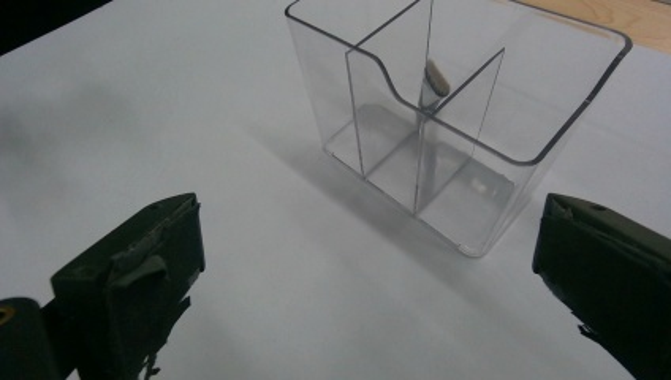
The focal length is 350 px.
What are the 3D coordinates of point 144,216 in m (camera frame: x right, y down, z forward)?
(-0.042, 0.006, 0.075)

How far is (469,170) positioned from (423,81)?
90mm

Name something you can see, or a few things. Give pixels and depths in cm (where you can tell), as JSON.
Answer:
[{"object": "organizer", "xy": [443, 119]}, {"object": "slim grey stick", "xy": [434, 76], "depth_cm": 19.9}]

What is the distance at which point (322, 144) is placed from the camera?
241 millimetres

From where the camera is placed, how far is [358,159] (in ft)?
0.68

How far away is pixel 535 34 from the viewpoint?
0.14 m

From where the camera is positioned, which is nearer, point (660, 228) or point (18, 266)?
point (660, 228)

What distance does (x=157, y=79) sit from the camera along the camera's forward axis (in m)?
0.32

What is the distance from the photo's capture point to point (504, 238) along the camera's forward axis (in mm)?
191

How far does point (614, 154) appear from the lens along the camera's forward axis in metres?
0.21

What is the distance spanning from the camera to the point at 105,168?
265mm

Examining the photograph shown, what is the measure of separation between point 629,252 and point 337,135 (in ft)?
0.53

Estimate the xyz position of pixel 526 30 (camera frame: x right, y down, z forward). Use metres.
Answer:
(0.081, -0.067, 0.145)

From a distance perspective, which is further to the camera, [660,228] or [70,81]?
[70,81]

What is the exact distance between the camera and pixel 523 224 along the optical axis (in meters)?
0.19

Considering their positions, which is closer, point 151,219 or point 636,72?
point 151,219

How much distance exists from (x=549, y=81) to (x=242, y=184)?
0.19m
